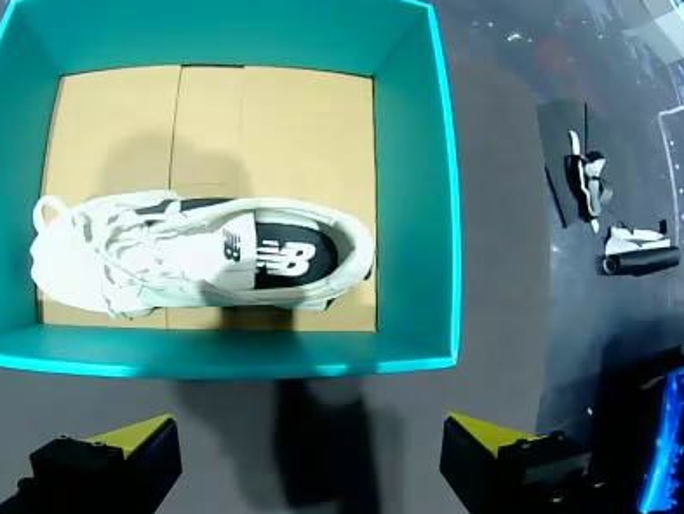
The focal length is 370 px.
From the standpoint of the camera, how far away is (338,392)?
36.7 cm

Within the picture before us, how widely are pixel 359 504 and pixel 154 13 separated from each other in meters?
0.555

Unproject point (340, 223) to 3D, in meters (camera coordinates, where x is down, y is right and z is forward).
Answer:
(-0.023, -0.001, 0.254)

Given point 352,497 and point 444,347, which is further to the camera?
point 352,497

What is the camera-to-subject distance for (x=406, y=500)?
1.269ft

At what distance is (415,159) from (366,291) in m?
0.144

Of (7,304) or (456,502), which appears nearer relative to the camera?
(7,304)

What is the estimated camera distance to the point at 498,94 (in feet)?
1.520

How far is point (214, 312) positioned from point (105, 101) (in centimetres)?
25.1

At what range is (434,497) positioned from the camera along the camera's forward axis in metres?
0.400

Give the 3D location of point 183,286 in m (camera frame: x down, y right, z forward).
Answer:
(0.019, -0.106, 0.232)

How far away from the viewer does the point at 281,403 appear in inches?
13.69

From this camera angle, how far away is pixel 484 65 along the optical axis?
0.461m

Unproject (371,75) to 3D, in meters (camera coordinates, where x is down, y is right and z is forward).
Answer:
(-0.207, 0.037, 0.386)

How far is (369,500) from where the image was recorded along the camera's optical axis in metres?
0.372

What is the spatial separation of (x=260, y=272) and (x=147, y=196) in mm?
117

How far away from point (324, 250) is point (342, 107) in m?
0.171

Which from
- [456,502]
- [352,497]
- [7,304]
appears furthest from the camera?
[456,502]

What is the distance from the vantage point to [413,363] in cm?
23.9

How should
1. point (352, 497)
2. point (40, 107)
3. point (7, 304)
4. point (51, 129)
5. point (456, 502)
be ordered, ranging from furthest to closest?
point (456, 502), point (352, 497), point (51, 129), point (40, 107), point (7, 304)

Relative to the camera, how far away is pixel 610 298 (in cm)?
164.2

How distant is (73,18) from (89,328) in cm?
29.2

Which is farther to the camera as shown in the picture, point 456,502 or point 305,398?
point 456,502
